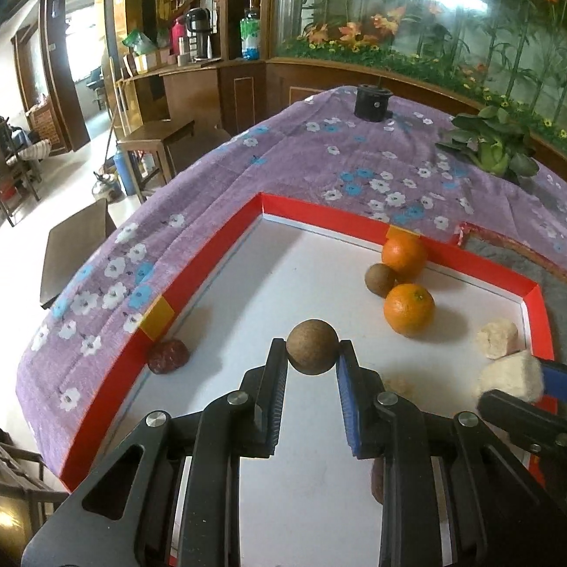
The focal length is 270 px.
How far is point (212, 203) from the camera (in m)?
0.249
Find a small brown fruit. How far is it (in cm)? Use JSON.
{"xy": [380, 279], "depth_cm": 17.4}
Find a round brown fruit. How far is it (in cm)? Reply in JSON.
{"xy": [312, 351], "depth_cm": 10.5}
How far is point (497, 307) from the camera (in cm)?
18.6
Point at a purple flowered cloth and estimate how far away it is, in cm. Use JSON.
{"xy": [357, 162], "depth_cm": 31.3}
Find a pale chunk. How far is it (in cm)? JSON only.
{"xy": [512, 377], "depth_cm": 9.1}
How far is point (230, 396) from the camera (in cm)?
7.8
